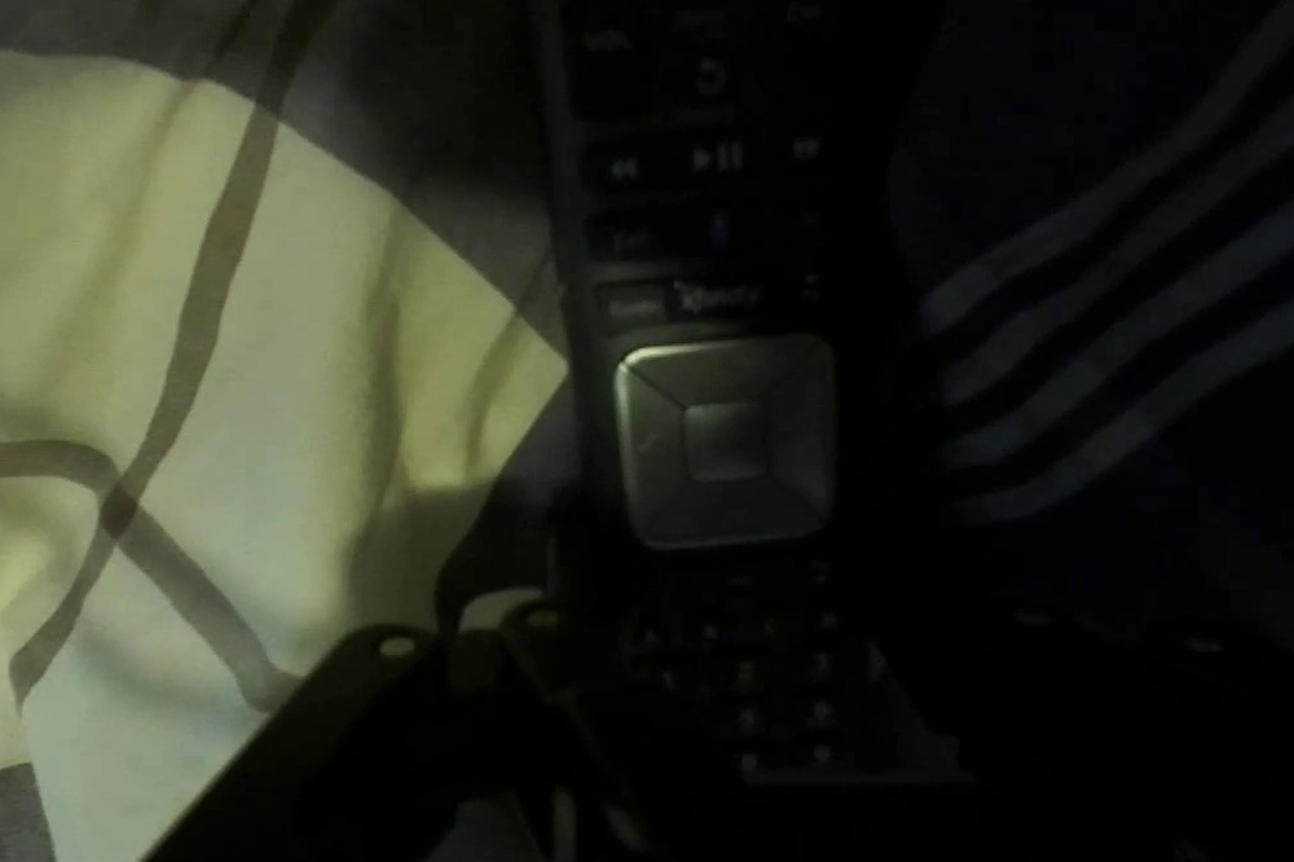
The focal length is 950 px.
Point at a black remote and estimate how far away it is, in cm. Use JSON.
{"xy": [691, 55], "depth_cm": 12.6}
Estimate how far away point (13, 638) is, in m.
0.18
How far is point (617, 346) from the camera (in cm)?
13.9
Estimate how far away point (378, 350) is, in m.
0.15
